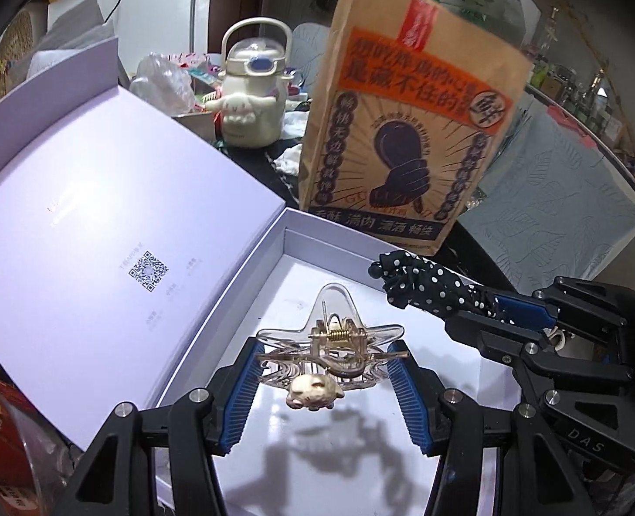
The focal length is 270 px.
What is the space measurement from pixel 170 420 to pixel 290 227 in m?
0.181

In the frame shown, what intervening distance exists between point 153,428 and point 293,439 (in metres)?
0.123

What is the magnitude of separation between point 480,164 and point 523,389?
0.184 metres

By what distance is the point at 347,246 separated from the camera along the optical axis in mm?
218

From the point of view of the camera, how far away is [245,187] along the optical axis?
0.196 m

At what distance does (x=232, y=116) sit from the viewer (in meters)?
0.299

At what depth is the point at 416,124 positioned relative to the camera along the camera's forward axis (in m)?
0.171

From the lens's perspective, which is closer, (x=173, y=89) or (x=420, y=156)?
(x=420, y=156)

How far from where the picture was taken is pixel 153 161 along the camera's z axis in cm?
16.0

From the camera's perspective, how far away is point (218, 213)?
0.570ft

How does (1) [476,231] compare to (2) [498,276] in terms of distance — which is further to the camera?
(1) [476,231]

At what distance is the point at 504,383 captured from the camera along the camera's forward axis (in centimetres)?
15.6

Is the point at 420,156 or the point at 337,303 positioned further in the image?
the point at 420,156

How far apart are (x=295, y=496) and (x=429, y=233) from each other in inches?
10.16

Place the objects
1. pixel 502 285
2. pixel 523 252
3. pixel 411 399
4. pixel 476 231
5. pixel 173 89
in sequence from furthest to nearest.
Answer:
1. pixel 476 231
2. pixel 523 252
3. pixel 502 285
4. pixel 173 89
5. pixel 411 399

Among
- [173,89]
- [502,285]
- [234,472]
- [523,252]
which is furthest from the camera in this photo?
[523,252]

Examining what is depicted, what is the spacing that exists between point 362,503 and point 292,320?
0.509 ft

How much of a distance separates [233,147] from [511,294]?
0.383 metres

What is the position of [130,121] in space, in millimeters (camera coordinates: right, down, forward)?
(-154, -116, 160)

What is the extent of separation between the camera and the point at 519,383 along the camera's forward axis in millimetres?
81

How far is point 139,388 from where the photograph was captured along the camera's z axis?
0.105 m

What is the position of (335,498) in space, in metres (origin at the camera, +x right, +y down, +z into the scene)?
(0.011, 0.163, 0.127)

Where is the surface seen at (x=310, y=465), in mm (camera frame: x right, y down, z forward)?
(-6, 140, 142)
